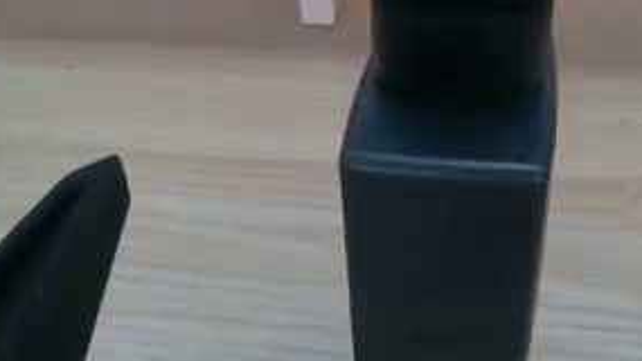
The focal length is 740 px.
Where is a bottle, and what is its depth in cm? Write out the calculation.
Position in the image: (449, 138)
Edges: (340, 157), (549, 179)
Size in pixels = √((549 - 340)² + (179 - 157)²) = 210 px
Real size ≈ 3.1 cm
Depth = focal length · real size / size in pixels = 740 · 3.1 / 210 = 10.9 cm
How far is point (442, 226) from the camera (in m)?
0.116
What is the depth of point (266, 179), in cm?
27.6
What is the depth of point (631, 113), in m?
0.292
